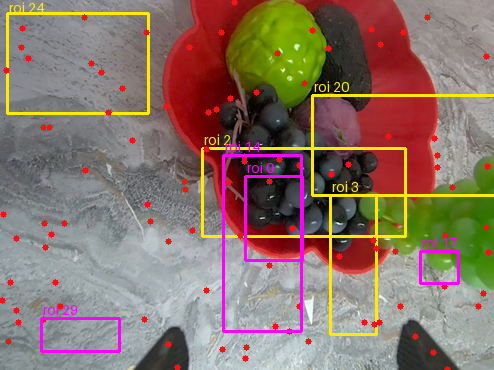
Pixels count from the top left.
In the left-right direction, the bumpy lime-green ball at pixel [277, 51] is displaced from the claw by 0.7cm to the left.
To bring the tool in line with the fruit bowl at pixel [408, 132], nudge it right.
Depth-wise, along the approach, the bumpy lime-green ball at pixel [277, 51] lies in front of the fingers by 16.6cm.
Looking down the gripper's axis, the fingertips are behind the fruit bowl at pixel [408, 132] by 23.7cm.
